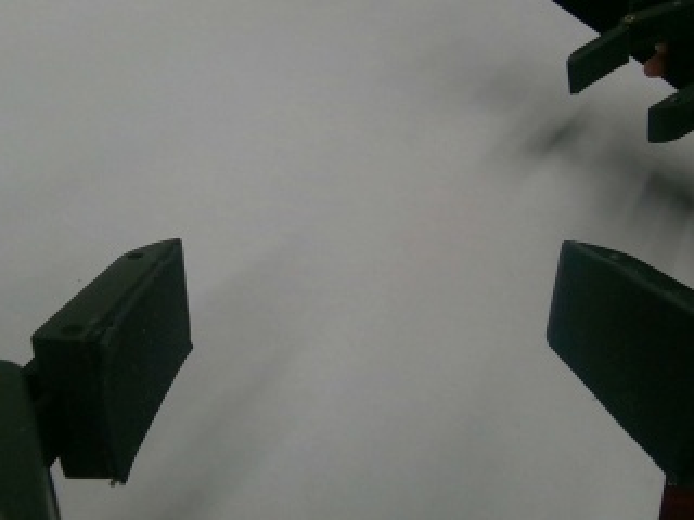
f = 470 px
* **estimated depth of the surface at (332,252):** 21.4 cm.
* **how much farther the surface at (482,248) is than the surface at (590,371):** 16.1 cm.
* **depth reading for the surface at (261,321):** 18.2 cm.
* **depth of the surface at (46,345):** 6.4 cm.
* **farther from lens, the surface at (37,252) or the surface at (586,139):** The surface at (586,139).
